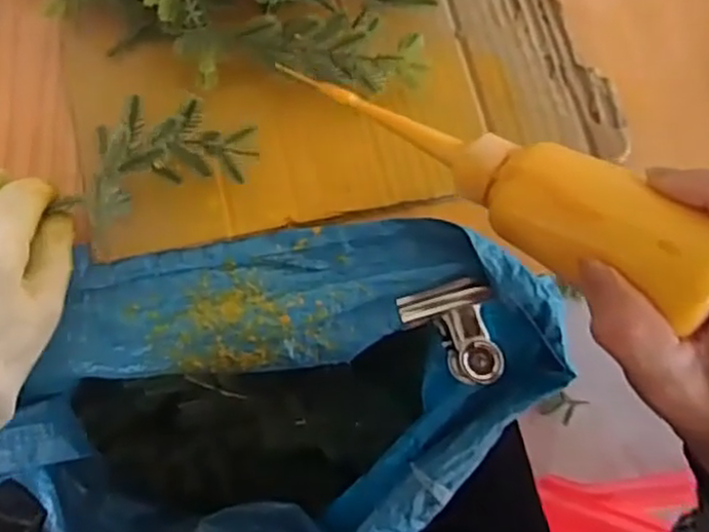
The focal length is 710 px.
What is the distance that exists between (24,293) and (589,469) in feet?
3.13

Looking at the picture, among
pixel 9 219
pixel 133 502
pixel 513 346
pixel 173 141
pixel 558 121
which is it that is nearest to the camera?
pixel 9 219

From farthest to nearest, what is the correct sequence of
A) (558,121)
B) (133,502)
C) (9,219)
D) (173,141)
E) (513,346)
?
(133,502)
(513,346)
(558,121)
(173,141)
(9,219)

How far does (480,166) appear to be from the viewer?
0.31m

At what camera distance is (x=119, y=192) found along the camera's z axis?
1.180ft

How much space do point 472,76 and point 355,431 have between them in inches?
10.26

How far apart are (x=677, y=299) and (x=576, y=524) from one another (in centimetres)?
83.5

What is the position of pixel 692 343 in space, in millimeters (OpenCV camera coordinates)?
(119, 26, 291)

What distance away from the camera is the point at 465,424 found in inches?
18.48

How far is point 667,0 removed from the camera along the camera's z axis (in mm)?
456

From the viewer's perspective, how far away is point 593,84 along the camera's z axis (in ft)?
1.38

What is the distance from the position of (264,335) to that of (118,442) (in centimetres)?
21.2

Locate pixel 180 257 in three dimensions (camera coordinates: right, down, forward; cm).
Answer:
(-9.8, -0.5, 38.7)

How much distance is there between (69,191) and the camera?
39.0 centimetres

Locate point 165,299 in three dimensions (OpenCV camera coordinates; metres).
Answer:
(-0.104, 0.018, 0.380)

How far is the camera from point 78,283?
0.38 meters

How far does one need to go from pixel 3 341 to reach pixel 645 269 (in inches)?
10.13

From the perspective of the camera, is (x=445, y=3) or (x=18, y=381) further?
(x=445, y=3)

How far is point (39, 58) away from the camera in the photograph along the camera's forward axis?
39.7 centimetres

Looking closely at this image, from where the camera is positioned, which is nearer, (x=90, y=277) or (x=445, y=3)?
(x=90, y=277)

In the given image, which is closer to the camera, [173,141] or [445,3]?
[173,141]

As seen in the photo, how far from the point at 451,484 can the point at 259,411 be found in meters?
0.14

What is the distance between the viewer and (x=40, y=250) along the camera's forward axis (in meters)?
0.33
